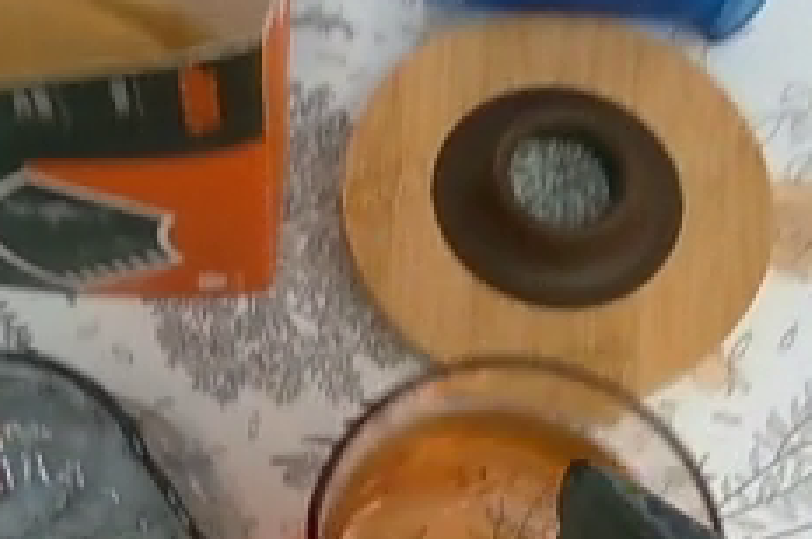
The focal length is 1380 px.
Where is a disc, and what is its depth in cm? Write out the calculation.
Pixel: (561, 194)
Opposite edges: (346, 160), (771, 233)
Apparent size = sqrt((771 - 346)^2 + (233 - 160)^2) = 431 px
Actual size ≈ 11.9 cm
Distance from the camera = focal length * actual size / apparent size = 1380 * 11.9 / 431 = 38.1 cm
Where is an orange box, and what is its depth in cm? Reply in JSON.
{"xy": [131, 183], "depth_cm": 31.6}
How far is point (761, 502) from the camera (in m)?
0.363
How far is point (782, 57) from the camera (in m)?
0.410
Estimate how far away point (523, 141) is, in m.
0.381
